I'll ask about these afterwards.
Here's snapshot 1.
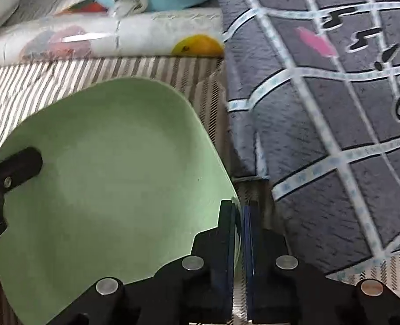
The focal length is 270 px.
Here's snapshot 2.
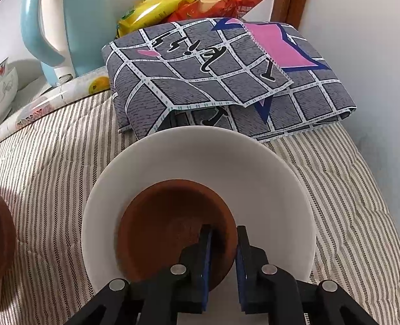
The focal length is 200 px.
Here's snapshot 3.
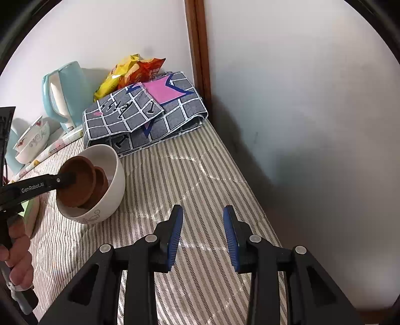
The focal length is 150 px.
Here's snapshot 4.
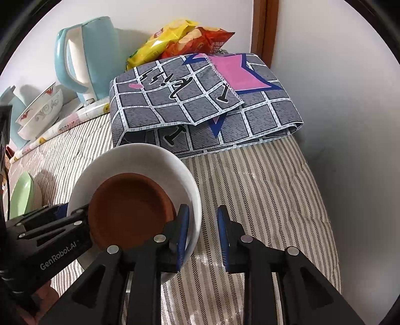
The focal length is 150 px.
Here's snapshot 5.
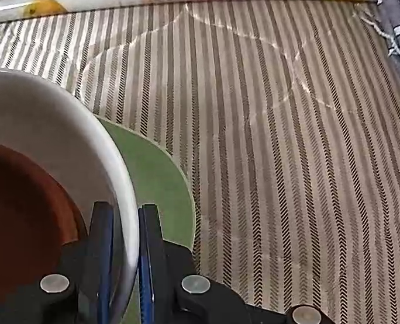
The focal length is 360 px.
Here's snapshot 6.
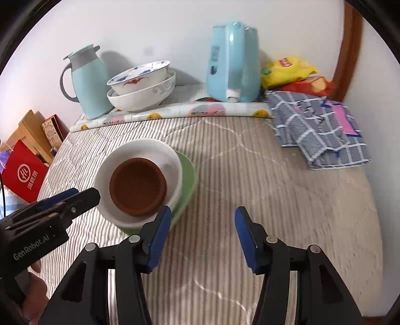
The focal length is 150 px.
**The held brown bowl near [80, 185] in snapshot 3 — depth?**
The camera is 16.6 centimeters from the held brown bowl near [80, 185] in snapshot 3.

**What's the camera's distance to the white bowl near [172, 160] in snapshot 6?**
18.5 centimeters or so.

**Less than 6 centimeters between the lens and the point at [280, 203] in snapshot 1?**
no

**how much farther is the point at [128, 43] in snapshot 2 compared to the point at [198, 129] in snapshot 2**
6.8 centimeters farther.

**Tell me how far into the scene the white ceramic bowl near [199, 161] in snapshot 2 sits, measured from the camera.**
12.6 centimeters, roughly.

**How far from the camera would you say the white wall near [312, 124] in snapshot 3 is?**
Around 18.1 centimeters.

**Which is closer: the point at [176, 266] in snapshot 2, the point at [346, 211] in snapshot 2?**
It looks like the point at [176, 266] in snapshot 2 is nearer.

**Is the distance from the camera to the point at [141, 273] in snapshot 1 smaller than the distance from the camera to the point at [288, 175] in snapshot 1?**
no

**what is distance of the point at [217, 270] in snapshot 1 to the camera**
About 8.1 centimeters.

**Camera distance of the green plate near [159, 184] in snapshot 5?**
Its depth is about 15.5 centimeters.

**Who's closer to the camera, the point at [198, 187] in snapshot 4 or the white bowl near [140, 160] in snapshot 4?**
The white bowl near [140, 160] in snapshot 4 sits closer.

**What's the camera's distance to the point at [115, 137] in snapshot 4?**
It's about 13.9 centimeters away.

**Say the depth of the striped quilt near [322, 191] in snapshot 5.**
I'd estimate 19.9 centimeters.

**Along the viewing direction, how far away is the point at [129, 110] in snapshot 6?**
33.1 centimeters.

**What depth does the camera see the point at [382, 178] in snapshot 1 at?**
It's roughly 9.8 centimeters from the lens.

